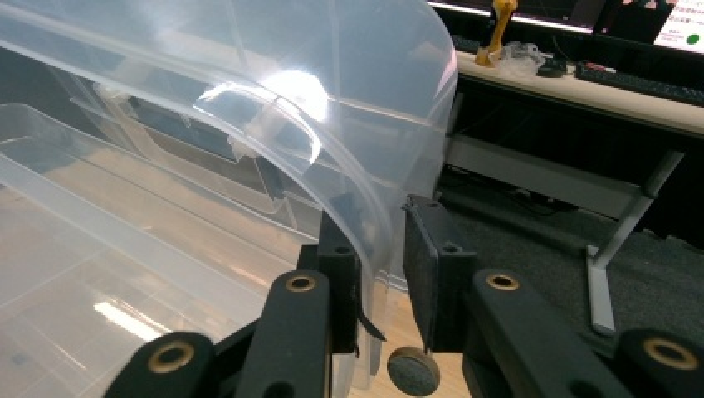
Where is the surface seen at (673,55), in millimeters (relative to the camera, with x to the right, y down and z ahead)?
(993, -443, 1107)

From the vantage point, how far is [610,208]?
1393 mm

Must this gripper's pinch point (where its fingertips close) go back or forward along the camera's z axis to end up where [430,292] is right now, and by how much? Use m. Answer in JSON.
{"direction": "back", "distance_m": 0.033}

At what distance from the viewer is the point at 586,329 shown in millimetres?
1227

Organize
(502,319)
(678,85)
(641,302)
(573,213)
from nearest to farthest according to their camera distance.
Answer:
(502,319)
(678,85)
(641,302)
(573,213)

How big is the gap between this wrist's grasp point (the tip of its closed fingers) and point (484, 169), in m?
1.551

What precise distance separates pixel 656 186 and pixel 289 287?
160.9cm

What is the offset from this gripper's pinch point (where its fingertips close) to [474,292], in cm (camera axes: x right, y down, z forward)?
(1.6, 1.3, -3.9)

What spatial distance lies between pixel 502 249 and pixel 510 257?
5.0 centimetres

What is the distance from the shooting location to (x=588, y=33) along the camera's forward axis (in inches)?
46.15

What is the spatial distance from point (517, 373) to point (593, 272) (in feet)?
5.581

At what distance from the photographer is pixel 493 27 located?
3.448ft

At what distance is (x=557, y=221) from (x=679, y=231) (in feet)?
1.857

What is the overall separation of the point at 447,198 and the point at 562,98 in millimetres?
999

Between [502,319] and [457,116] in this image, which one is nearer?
[502,319]

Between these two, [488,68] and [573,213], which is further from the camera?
[573,213]

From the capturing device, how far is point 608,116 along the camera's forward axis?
0.810 metres

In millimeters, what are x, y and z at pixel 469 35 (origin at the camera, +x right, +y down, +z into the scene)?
(451, -626, 1375)

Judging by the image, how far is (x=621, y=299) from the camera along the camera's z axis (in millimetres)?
1379

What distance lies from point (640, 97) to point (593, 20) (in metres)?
0.328

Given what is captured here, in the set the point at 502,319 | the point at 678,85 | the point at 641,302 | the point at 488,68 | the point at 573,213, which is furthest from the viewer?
the point at 573,213

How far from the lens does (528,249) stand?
156.1cm

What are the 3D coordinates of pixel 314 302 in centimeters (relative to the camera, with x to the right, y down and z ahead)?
(-0.7, 2.0, 6.8)

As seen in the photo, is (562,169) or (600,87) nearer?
(600,87)

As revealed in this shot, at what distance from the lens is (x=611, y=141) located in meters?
1.531

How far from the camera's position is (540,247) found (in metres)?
1.578

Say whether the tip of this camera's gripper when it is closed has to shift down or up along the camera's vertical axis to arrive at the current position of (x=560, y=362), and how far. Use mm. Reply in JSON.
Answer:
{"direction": "down", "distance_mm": 18}
